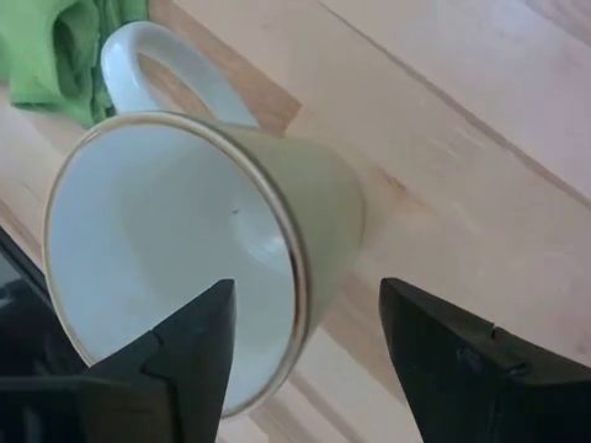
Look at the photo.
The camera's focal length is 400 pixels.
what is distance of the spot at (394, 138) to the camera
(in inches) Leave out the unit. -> 7.8
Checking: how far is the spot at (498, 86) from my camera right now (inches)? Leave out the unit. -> 7.1
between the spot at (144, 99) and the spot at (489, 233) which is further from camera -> spot at (489, 233)
